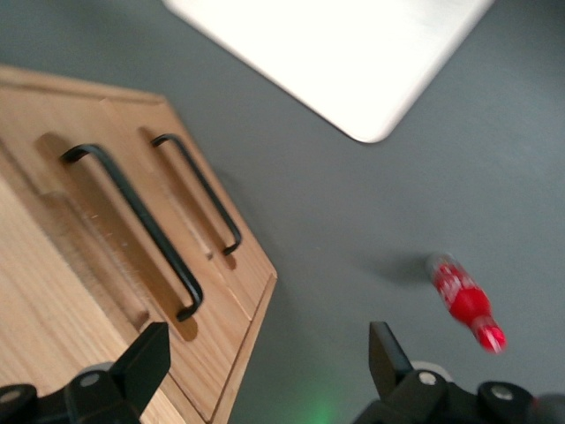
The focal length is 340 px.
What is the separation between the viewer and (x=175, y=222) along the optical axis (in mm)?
378

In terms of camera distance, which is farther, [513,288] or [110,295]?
[513,288]

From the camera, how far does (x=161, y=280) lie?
0.999 ft

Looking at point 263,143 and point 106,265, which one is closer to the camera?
point 106,265

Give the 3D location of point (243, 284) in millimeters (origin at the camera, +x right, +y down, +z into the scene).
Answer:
(-58, 96, 453)

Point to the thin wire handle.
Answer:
(144,215)

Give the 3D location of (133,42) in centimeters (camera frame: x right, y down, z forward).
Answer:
(-23.2, -25.8, 51.3)

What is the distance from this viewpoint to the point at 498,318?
1.817 feet

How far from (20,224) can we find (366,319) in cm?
51.3

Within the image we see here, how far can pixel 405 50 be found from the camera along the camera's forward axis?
1.550 feet

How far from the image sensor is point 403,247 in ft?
1.791

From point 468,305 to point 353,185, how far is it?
0.229 meters

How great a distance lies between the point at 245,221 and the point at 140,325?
12.88 inches

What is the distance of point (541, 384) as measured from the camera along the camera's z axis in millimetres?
574

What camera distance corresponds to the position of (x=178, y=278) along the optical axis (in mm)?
303

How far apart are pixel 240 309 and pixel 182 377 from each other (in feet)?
0.493

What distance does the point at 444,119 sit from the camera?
19.24 inches

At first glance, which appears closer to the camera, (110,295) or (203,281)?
(110,295)
